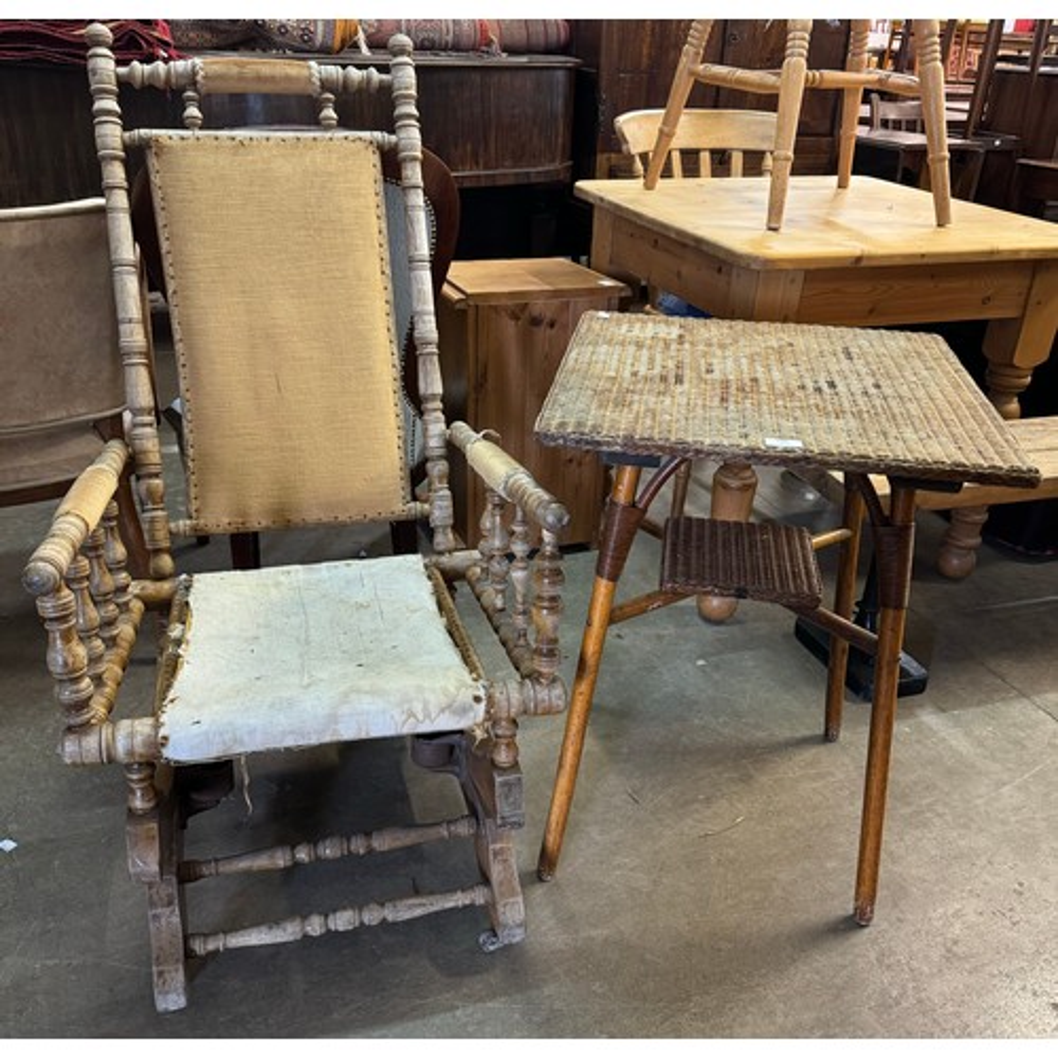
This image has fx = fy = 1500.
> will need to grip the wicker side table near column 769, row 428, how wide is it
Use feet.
2.1
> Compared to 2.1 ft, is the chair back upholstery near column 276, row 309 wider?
No
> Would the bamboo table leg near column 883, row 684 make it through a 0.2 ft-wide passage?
Yes
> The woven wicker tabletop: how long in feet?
1.9
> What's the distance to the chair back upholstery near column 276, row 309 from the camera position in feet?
7.0
